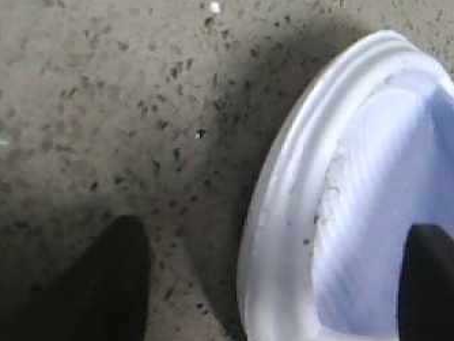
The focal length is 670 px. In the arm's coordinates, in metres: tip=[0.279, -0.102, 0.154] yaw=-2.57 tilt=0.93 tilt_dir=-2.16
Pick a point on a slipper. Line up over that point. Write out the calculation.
Slipper: pixel (382, 150)
Going straight down, the gripper lands at: (144, 231)
Offset right in the image ~ 0.057 m
Offset up in the image ~ 0.015 m
Image right, in the arm's axes = (cos(yaw), sin(yaw)) = (cos(-2.57), sin(-2.57)) = (-0.841, -0.541)
Image up, in the arm's axes = (-sin(yaw), cos(yaw)) = (0.541, -0.841)
Move = offset right * image right + offset up * image up = 0.057 * (-0.841, -0.541) + 0.015 * (0.541, -0.841) = (-0.040, -0.043) m
Target = tip + move = (0.279, -0.102) + (-0.040, -0.043) = (0.239, -0.145) m
Distance to move = sqrt((-0.040)**2 + (-0.043)**2) = 0.059 m
Lined up to begin with (within 0.02 m)? 0.059 >= 0.02, so no
